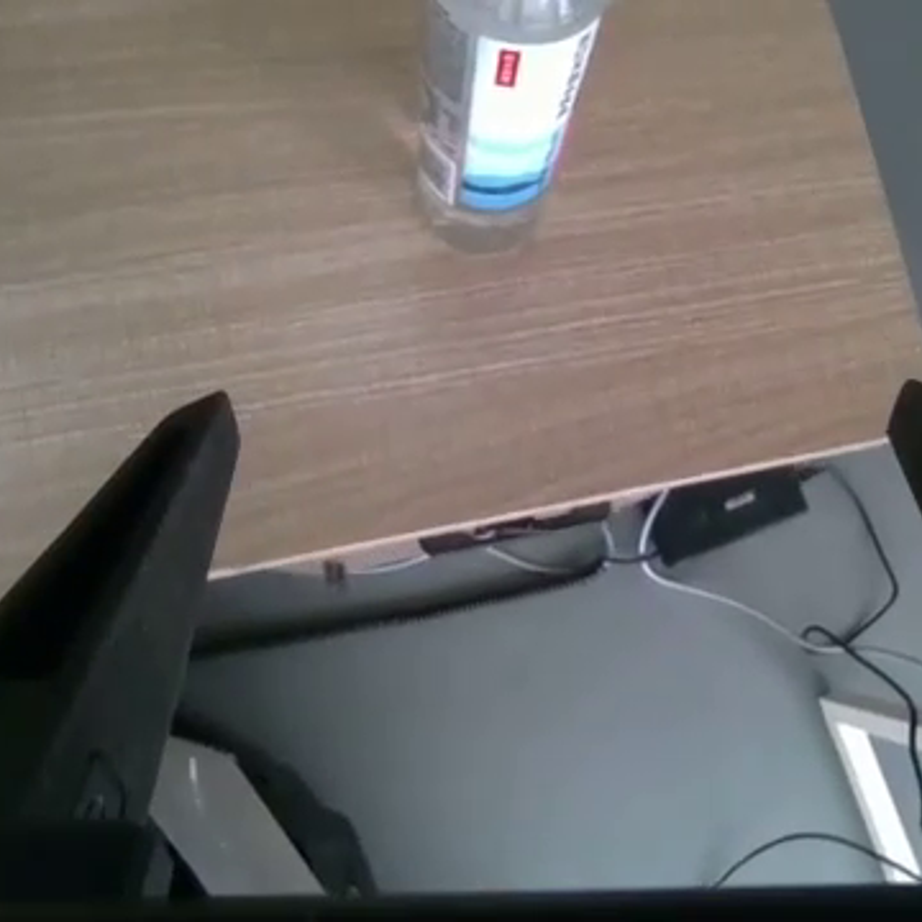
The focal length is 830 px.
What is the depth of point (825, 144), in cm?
37.6
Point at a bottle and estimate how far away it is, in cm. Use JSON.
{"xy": [505, 47], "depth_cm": 22.2}
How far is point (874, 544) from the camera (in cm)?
112.2
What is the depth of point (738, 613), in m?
1.08
